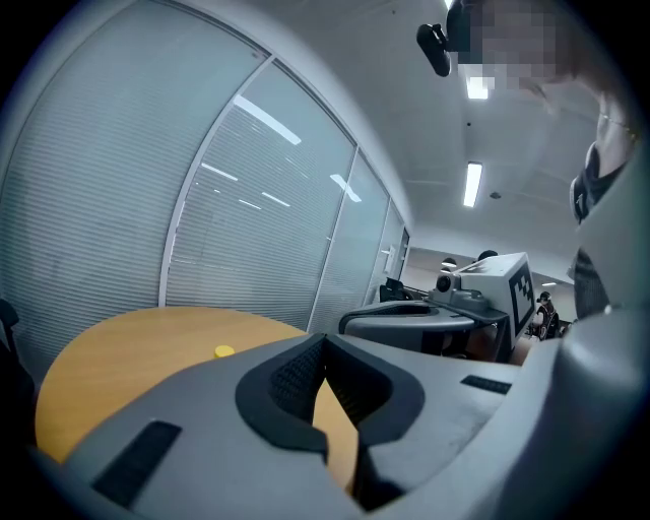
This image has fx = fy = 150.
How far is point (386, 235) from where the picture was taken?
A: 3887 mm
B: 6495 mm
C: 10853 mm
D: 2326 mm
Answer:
D
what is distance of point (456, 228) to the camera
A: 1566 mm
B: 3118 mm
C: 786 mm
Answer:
B
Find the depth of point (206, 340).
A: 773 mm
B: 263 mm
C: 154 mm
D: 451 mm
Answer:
D
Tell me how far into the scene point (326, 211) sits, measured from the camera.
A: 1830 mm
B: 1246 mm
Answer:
B
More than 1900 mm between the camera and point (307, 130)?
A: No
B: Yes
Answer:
A
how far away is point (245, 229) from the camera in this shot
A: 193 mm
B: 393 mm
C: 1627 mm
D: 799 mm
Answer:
D
